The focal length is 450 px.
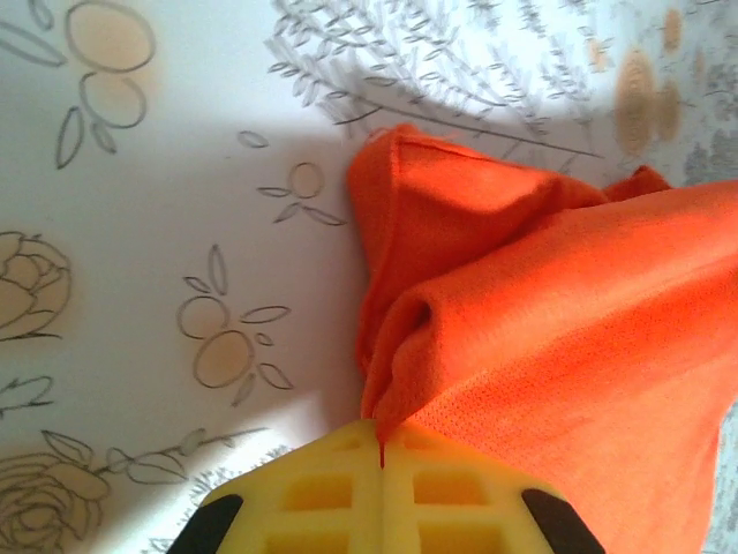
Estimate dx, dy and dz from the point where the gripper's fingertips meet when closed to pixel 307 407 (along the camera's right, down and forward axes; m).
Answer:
(-0.018, -0.003, 0.014)

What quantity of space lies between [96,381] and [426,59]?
0.107 m

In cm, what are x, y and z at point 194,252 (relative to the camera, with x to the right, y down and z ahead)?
(-3.5, -0.5, 8.7)

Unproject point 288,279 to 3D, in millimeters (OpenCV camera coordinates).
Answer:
(-19, 0, 101)

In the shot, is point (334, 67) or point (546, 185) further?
point (546, 185)

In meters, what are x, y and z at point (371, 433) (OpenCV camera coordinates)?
(0.000, 0.029, 0.084)

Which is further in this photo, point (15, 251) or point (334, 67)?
point (334, 67)

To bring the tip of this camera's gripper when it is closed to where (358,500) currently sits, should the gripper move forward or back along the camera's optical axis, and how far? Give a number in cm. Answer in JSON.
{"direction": "back", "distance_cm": 3.1}

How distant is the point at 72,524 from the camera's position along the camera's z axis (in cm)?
7.8

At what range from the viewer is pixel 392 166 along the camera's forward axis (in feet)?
0.340

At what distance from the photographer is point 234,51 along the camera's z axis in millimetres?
87

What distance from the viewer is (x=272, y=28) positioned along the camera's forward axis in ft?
0.301

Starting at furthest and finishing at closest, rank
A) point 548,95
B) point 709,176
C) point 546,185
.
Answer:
point 709,176 → point 548,95 → point 546,185

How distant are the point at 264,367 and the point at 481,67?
0.349 feet

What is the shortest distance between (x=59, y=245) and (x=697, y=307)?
190mm

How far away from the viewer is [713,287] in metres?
0.161

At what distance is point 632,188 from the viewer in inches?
7.75

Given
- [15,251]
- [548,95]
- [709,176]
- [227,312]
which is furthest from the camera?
[709,176]

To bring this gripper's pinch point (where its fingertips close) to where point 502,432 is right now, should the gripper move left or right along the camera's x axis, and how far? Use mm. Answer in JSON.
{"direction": "right", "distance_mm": 37}

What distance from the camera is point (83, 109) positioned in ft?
0.239

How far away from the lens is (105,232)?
0.077 metres

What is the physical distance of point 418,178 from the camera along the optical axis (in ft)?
0.359

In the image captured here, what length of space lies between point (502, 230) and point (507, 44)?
64mm

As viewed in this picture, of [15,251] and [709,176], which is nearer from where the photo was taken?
[15,251]

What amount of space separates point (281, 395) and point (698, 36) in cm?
29.4

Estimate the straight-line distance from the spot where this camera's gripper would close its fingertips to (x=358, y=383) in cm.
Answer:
2.5

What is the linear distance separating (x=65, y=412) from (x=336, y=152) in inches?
2.92
